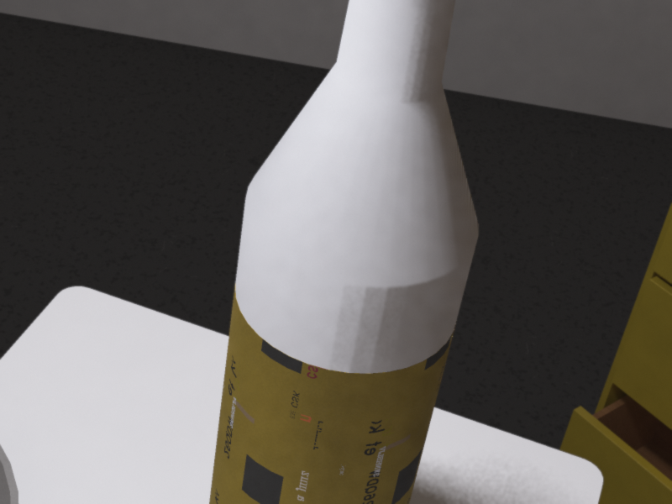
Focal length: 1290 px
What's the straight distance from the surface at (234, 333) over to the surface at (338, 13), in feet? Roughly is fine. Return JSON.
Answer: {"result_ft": 7}
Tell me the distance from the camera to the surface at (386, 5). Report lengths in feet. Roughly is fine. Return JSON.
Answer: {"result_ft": 1}
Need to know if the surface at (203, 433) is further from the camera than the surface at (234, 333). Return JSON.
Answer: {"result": true}
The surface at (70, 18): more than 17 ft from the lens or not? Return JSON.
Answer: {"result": false}
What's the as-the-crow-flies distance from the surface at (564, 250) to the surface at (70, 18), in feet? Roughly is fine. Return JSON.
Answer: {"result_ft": 4}
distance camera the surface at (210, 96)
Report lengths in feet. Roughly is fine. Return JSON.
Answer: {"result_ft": 8}
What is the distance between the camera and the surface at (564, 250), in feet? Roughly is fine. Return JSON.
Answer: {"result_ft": 8}
